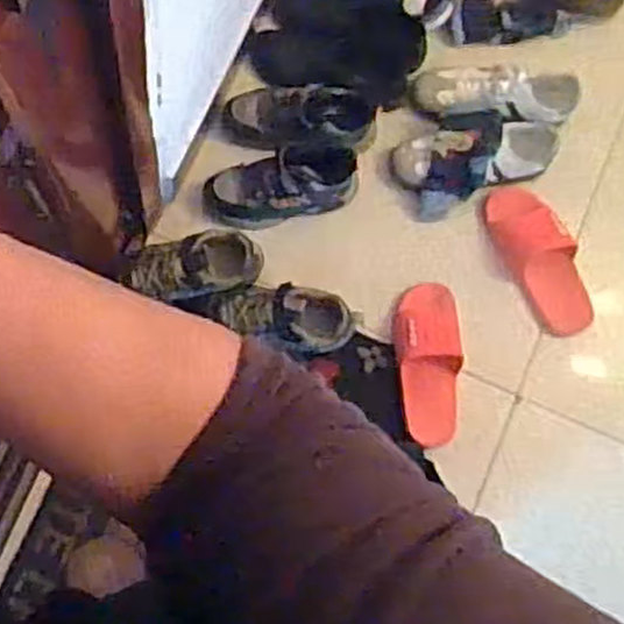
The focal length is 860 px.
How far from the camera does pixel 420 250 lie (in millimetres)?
1333

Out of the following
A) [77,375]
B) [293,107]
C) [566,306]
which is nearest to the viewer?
[77,375]

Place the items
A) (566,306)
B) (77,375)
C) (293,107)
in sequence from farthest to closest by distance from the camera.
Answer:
(566,306) → (293,107) → (77,375)

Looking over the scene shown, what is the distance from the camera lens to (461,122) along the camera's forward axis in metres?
1.29

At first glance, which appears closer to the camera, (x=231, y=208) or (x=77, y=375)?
(x=77, y=375)

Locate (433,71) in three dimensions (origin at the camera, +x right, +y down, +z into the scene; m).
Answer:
(0.179, -0.367, 1.354)

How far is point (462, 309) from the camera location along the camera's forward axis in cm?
132.8

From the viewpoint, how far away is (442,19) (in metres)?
1.35

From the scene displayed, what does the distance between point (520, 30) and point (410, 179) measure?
297mm

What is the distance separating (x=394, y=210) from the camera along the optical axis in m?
1.33

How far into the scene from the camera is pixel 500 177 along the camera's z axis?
1.33m

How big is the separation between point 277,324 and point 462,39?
530 mm

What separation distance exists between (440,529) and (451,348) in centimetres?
101.4

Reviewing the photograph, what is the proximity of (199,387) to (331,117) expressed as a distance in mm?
1004

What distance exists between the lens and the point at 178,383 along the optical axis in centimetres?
30.0

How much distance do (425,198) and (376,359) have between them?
0.25 metres

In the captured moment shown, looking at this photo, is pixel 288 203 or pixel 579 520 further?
pixel 579 520

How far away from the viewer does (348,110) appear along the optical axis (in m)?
1.26

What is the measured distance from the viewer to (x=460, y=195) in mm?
1323

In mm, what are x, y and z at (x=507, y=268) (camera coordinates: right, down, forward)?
(286, -68, 1376)

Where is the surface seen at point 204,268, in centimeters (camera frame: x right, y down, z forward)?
(-15.3, -6.1, 120.1)

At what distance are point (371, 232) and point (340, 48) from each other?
0.29 metres
